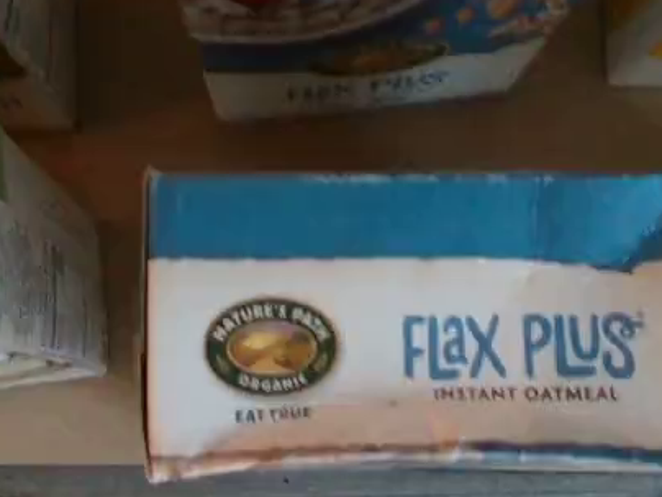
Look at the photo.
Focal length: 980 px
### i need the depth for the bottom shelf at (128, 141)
About 41.9cm.

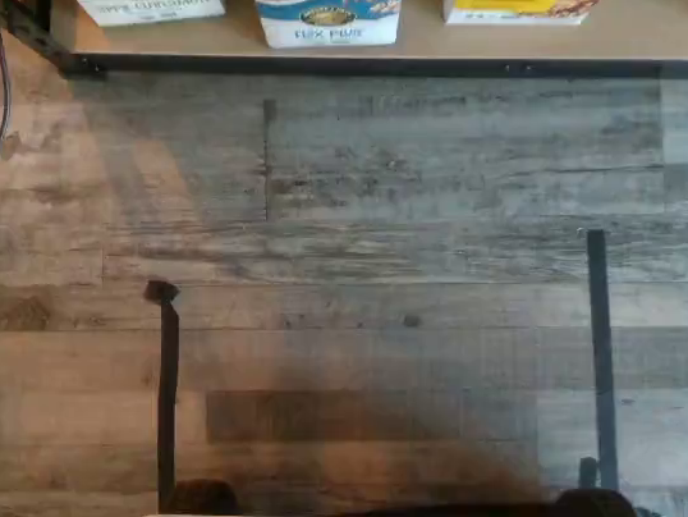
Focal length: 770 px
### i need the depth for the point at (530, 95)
About 83.3cm.

